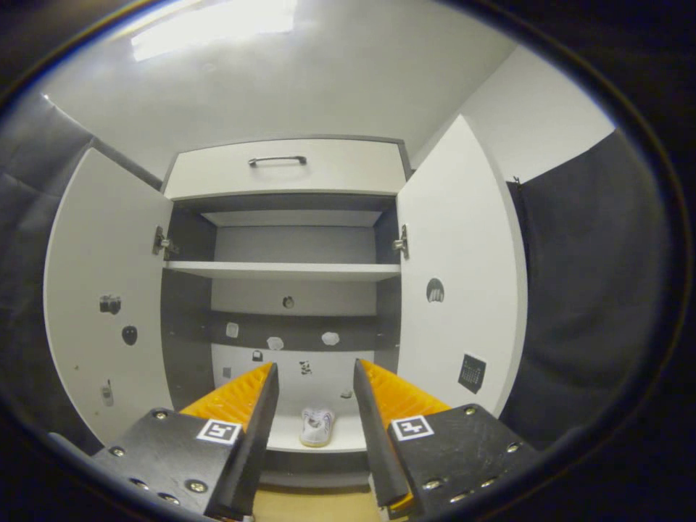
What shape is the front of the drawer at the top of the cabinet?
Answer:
A wide rectangle
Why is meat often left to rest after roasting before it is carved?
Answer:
Resting lets the juices settle back into the meat so that fewer run out when it is cut.
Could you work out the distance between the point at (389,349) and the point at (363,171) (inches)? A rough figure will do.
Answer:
~17 inches
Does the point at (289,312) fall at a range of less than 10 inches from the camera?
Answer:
no
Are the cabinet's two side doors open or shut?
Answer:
Both of the cabinet's doors are open.
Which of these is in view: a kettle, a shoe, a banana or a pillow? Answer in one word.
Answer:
Shoe
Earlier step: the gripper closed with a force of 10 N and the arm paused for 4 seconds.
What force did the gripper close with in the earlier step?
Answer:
The gripper closed with a force of 10 N.
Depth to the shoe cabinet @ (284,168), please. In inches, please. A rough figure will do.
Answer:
~16 inches
